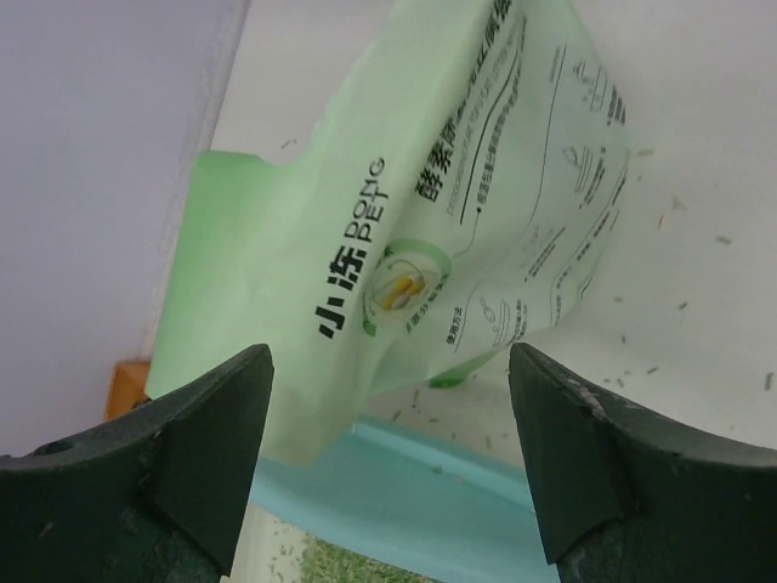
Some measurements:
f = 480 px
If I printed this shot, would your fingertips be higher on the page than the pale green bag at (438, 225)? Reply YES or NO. NO.
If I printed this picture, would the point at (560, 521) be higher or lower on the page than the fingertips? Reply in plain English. The point at (560, 521) is lower in the picture.
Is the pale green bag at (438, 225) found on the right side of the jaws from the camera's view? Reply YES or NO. YES
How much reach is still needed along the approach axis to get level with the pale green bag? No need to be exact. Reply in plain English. Still 64 millimetres.
